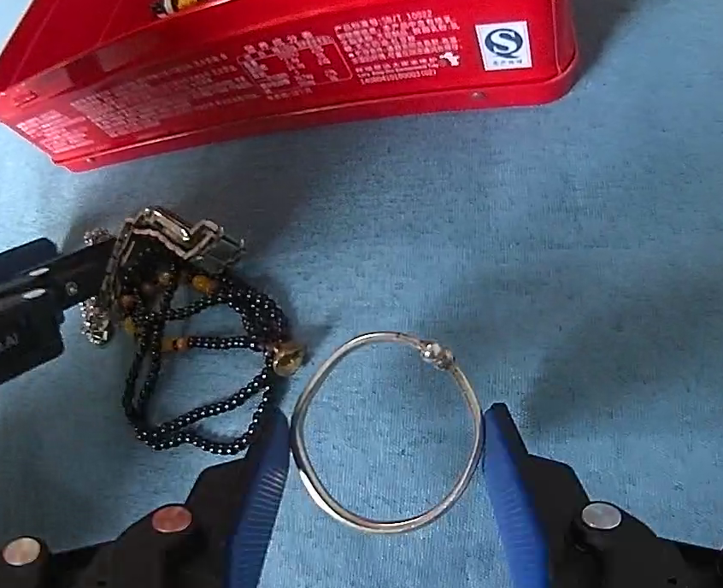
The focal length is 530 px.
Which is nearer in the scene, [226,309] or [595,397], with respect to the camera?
[595,397]

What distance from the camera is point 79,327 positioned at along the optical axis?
0.199 m

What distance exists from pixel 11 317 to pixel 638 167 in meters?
0.194

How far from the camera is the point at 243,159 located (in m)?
0.197

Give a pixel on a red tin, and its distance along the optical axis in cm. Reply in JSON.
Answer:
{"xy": [298, 77], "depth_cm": 16.3}

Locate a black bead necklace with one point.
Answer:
[206,375]

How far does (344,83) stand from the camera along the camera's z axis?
0.164m

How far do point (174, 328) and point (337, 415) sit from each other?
0.070 metres

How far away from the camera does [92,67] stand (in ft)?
0.520

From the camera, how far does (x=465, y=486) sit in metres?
0.126

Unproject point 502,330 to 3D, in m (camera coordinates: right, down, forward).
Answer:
(0.039, 0.010, 0.143)

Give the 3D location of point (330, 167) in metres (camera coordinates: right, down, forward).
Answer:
(-0.011, -0.044, 0.181)

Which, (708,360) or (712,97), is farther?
(712,97)

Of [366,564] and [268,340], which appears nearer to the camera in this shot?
[366,564]

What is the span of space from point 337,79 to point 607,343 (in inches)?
4.59

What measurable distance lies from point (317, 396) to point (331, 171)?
7.8 centimetres

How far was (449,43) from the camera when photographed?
14.1 cm

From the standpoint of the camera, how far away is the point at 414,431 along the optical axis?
14.2cm

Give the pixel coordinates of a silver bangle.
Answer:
[385, 435]

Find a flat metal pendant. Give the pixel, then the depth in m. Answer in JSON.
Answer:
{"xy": [176, 238], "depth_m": 0.169}

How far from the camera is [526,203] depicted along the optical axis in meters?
0.153
